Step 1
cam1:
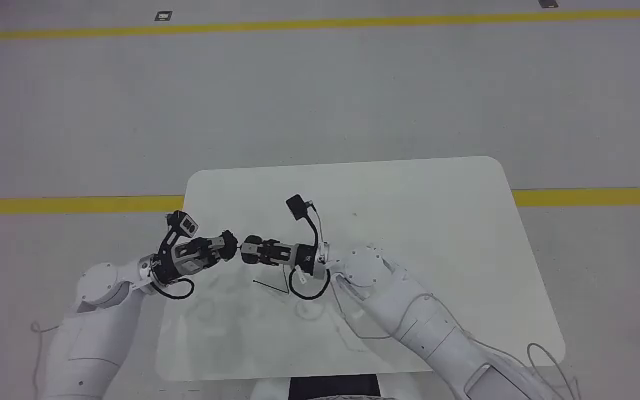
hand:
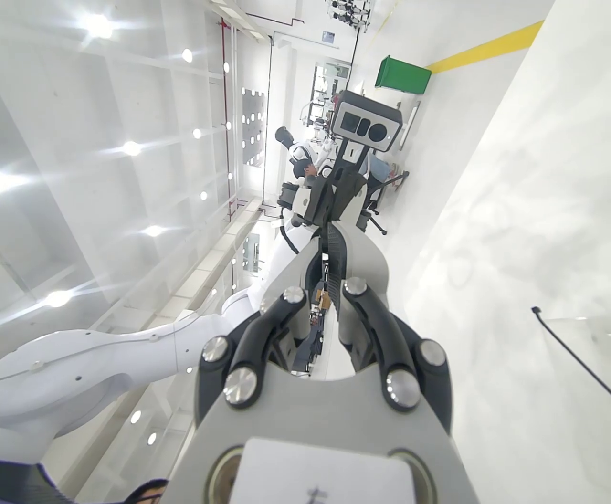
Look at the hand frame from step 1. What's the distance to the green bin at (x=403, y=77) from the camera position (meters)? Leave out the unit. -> 2.04
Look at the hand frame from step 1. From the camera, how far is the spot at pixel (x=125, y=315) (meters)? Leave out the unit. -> 4.63
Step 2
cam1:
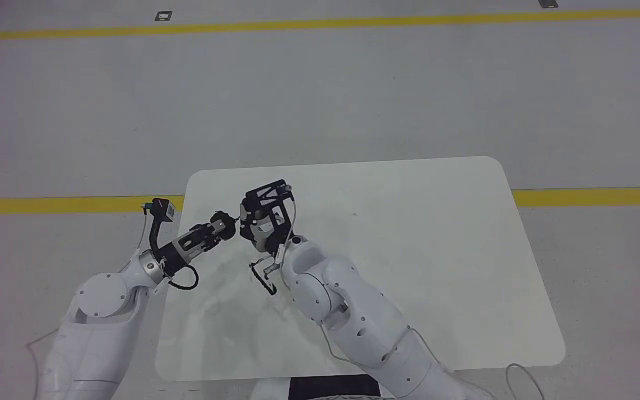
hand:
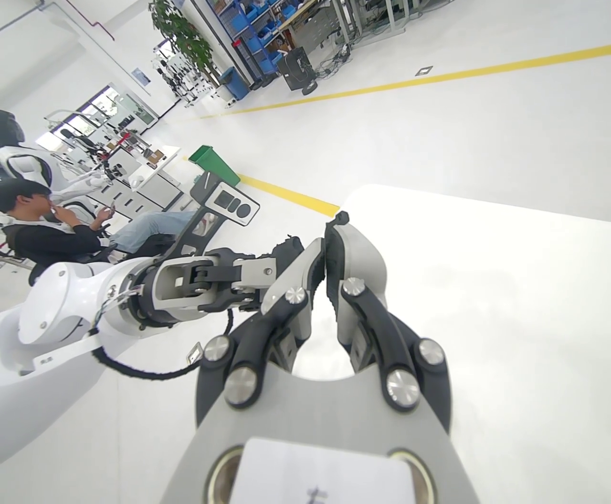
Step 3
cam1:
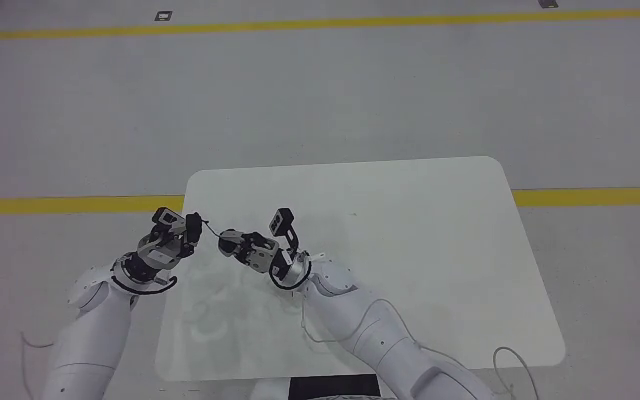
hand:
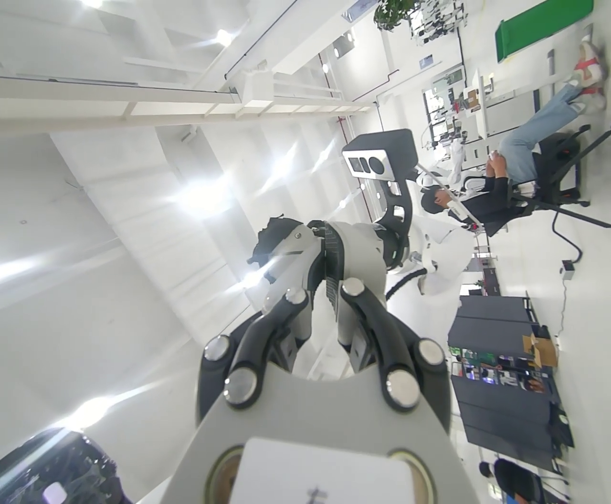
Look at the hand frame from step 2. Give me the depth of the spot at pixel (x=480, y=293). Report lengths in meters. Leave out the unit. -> 0.31
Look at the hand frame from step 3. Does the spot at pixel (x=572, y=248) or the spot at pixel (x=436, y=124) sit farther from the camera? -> spot at pixel (x=436, y=124)
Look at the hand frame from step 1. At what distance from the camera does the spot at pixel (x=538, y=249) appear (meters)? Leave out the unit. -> 0.21
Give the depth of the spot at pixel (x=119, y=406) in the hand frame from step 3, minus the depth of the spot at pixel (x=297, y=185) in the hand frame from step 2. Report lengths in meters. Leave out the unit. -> 1.37
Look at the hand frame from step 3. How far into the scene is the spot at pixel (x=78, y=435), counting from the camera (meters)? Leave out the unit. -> 0.40
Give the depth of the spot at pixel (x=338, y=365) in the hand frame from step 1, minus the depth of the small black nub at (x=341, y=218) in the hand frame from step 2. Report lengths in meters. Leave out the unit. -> 3.03
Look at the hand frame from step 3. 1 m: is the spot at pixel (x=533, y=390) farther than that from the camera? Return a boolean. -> true
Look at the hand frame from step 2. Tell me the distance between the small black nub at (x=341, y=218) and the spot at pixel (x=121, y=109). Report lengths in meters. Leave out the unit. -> 7.86
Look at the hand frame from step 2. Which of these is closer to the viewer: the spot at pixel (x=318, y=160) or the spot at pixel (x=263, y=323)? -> spot at pixel (x=263, y=323)
